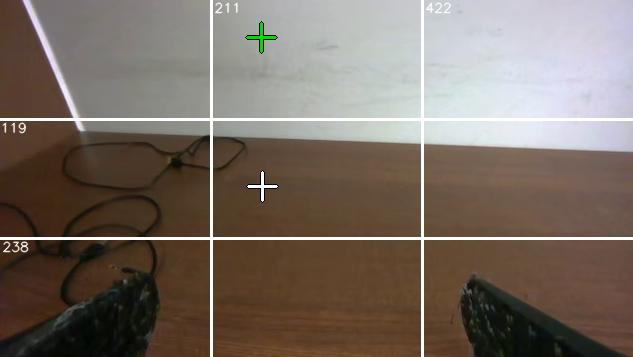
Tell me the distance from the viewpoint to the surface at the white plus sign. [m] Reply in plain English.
It's about 0.475m away.
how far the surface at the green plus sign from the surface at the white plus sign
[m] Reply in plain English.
My estimate is 0.264m.
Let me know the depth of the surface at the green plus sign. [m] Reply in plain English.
Its depth is about 0.550m.
